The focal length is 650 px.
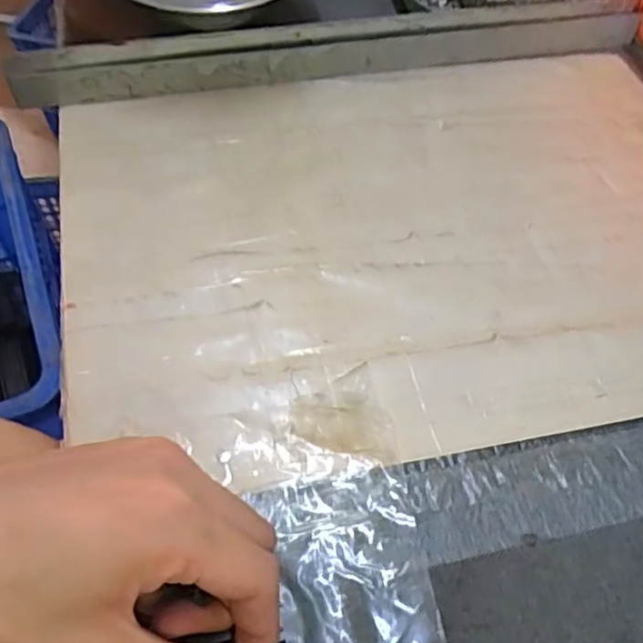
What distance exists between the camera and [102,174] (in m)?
0.42

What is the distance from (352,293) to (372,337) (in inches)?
1.35

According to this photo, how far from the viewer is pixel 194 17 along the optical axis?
1.405 ft

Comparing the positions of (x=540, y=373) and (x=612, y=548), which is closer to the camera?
(x=612, y=548)

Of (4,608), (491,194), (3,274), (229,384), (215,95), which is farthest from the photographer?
(3,274)

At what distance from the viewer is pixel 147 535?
0.20 m

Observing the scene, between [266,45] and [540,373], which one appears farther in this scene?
[266,45]

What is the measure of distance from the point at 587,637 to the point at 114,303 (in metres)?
0.29

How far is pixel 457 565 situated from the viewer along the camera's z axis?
290 mm

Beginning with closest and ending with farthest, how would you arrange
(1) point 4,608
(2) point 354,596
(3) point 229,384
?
(1) point 4,608
(2) point 354,596
(3) point 229,384

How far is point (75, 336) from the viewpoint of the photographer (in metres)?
0.35

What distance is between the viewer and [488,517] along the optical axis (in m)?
0.30

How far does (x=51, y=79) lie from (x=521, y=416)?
36.8 cm

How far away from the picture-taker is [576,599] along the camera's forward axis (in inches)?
11.17

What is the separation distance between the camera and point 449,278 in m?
0.39

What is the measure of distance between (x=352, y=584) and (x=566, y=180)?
0.31m

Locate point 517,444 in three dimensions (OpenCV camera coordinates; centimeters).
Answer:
(9.9, 6.3, 32.4)

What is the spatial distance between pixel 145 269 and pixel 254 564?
207 millimetres

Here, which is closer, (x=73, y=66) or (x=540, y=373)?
(x=540, y=373)

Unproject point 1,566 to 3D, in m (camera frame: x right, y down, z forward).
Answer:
(-0.095, 0.073, 0.192)

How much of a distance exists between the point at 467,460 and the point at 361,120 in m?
0.25

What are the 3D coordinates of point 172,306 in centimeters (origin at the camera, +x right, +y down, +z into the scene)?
(-8.3, -0.7, 36.5)

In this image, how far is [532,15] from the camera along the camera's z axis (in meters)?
0.49
